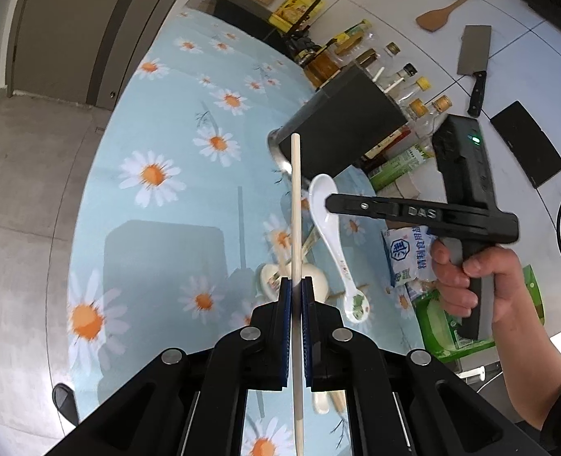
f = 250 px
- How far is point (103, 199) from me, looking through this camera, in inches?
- 6.3in
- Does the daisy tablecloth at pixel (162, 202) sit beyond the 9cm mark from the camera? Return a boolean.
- True
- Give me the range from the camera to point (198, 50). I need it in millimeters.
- 348mm
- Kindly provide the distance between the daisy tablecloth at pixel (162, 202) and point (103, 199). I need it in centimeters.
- 5.3cm
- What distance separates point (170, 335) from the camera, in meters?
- 0.153m
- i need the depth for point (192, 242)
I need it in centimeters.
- 20.1cm
